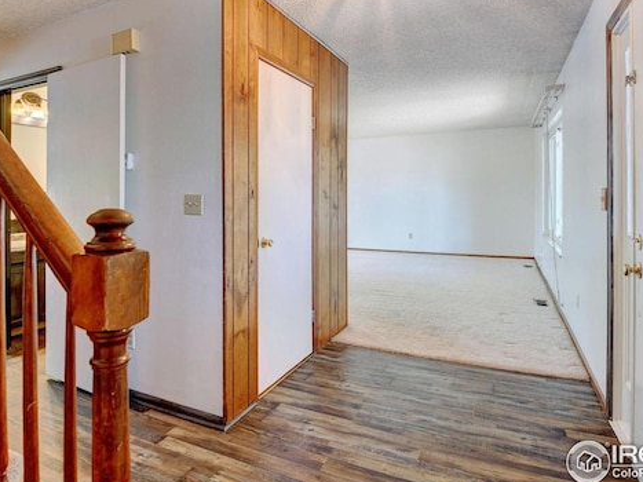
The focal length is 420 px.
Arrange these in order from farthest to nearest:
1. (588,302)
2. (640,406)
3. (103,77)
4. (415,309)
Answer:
(415,309) → (588,302) → (103,77) → (640,406)

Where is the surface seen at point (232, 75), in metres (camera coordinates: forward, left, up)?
(2.06, 0.46, 0.85)

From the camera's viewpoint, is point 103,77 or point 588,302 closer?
point 103,77

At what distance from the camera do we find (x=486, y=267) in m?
6.74

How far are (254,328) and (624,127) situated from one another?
2.12 m

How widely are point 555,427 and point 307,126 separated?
88.4 inches

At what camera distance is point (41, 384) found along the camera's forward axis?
8.53 feet

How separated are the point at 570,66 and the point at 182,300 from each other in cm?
351

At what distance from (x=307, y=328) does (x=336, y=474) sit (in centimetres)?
127

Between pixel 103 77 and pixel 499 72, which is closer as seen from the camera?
pixel 103 77

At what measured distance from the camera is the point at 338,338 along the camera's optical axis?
3461mm

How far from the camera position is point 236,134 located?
2.11 metres

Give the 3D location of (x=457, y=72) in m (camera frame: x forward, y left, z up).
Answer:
(4.04, -1.31, 1.64)

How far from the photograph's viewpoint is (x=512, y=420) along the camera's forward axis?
2.25 metres

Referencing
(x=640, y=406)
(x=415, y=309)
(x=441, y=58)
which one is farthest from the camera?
(x=415, y=309)

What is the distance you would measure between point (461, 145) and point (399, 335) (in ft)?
17.6

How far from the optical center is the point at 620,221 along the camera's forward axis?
2.12 m

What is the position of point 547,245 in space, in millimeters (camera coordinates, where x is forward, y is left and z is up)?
(5647, -2928, -47)

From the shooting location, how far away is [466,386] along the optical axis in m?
2.63

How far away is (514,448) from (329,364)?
1.25 m

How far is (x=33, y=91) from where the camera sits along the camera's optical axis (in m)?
3.83

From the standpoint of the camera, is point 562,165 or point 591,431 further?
point 562,165

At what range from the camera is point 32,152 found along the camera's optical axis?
4.09 metres
